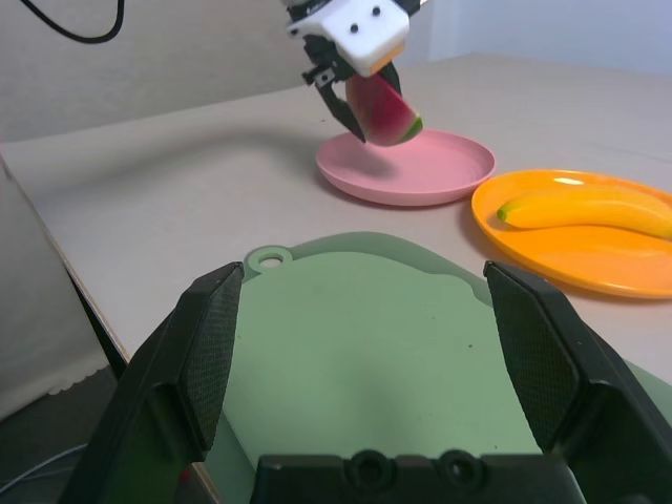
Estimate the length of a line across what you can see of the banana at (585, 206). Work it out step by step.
Actual size ≈ 3.3 cm
Opposite edges: (584, 224), (587, 185)
Size in pixels = √((587 - 584)² + (224 - 185)²) = 39 px
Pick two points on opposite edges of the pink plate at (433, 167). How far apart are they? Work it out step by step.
Actual size ≈ 17.6 cm
Opposite edges: (322, 173), (495, 164)
Size in pixels = √((495 - 322)² + (173 - 164)²) = 173 px
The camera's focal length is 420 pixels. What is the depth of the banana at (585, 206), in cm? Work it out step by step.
Distance = focal length · actual size / size in pixels = 420 · 3.3 / 39 = 35.5 cm
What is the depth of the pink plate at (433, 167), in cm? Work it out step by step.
Distance = focal length · actual size / size in pixels = 420 · 17.6 / 173 = 42.7 cm
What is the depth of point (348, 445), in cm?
20.1
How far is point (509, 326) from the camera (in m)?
0.110
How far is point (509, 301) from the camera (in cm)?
11.0
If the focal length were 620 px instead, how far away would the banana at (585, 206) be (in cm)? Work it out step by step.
Distance = focal length · actual size / size in pixels = 620 · 3.3 / 39 = 52.5 cm
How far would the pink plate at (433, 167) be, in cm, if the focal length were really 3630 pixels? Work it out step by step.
Distance = focal length · actual size / size in pixels = 3630 · 17.6 / 173 = 369.3 cm
